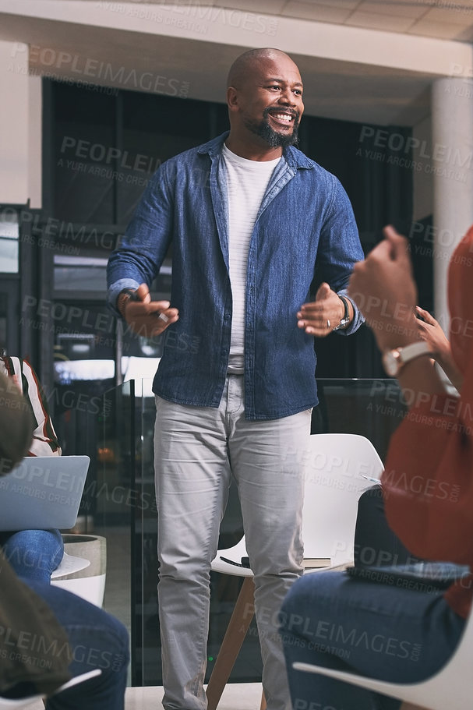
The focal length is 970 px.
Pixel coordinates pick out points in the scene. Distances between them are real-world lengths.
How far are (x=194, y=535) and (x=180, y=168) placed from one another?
93 cm

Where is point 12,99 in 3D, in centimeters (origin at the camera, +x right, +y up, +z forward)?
(-167, 190, 733)

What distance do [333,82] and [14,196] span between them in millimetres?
2670

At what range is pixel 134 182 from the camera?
8447mm

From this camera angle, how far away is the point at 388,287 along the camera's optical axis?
45.2 inches

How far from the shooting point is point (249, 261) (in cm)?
239

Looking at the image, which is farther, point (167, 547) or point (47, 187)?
point (47, 187)

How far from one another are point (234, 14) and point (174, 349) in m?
5.37

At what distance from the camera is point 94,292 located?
8.10 metres

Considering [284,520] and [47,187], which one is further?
[47,187]

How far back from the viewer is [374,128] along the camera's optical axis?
9161 millimetres

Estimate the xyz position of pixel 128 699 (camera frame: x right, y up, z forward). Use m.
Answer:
(-0.31, -1.00, 2.80)

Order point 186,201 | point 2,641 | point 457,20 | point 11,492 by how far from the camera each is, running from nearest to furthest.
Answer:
point 2,641
point 11,492
point 186,201
point 457,20

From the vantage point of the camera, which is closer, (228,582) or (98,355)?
(228,582)

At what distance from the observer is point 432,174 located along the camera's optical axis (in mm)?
8424

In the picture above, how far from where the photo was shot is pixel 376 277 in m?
1.15

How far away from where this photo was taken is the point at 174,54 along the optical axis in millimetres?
7455

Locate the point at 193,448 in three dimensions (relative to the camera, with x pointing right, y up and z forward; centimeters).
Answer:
(-10, -23, 235)

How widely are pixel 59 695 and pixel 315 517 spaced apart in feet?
4.88

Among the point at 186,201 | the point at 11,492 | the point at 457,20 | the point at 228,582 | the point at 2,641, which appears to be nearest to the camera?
the point at 2,641

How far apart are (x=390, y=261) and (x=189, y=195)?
4.59 ft

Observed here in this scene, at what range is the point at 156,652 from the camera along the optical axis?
301cm

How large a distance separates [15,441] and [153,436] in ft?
6.27
